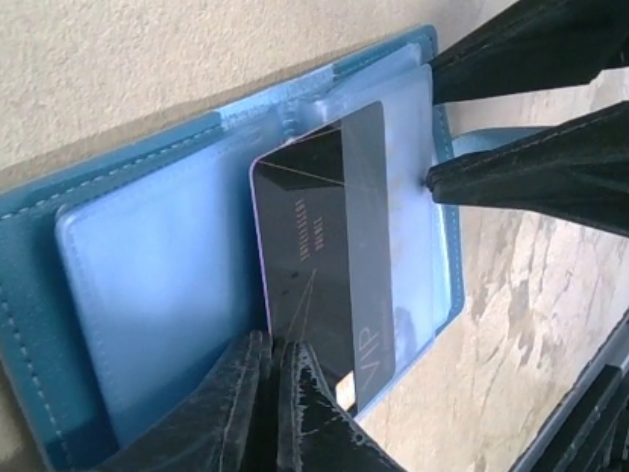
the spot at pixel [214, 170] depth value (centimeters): 13.6
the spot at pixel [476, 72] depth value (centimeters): 19.6
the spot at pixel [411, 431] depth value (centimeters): 23.7
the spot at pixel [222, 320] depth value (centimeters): 14.2
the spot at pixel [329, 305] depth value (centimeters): 16.3
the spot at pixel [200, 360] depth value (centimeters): 13.8
